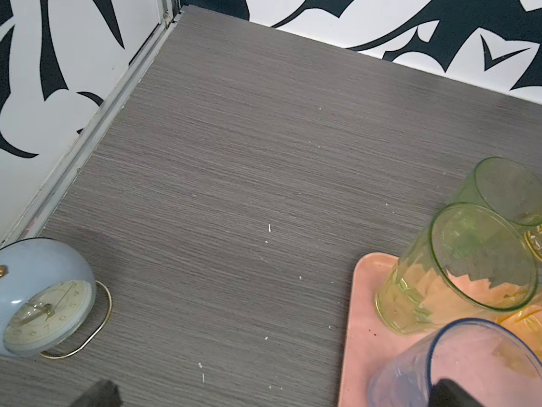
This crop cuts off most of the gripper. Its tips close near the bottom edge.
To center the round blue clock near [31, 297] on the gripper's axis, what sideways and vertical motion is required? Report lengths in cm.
The gripper should go 17.8 centimeters left and 7.3 centimeters down.
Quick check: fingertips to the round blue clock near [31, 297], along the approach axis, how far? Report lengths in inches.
About 5.3 inches along the axis.
